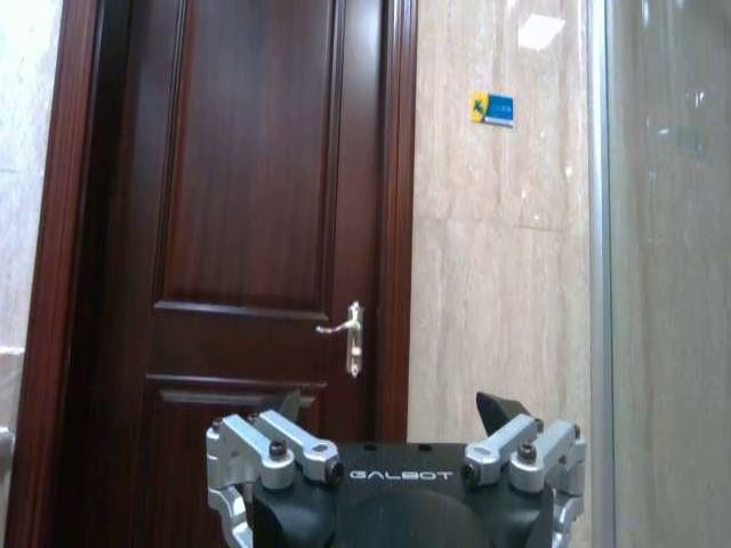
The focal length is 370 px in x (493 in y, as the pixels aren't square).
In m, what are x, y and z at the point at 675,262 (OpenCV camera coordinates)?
(0.873, -0.036, 1.046)

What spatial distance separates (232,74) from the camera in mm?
1016

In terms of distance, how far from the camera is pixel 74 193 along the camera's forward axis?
823 mm

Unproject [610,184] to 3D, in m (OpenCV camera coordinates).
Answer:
(0.657, -0.192, 1.001)

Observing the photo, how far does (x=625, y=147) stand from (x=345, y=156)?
0.779 m

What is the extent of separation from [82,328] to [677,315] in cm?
152.4

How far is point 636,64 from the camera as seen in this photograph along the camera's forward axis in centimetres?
105.9

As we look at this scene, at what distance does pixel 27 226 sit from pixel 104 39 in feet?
1.202

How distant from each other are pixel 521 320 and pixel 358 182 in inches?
20.41

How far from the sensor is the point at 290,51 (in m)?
1.043

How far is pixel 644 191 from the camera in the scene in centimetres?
102.1

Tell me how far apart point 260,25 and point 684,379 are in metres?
1.382

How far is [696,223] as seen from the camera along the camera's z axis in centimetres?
106.1

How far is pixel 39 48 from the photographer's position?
0.873 metres

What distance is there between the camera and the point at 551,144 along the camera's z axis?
102.5 centimetres

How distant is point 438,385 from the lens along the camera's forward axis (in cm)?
92.5

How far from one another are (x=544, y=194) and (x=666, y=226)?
14.78 inches

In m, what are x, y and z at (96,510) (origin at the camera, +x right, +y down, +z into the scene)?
(-0.652, 0.417, 0.884)

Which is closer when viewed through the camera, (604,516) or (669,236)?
(604,516)
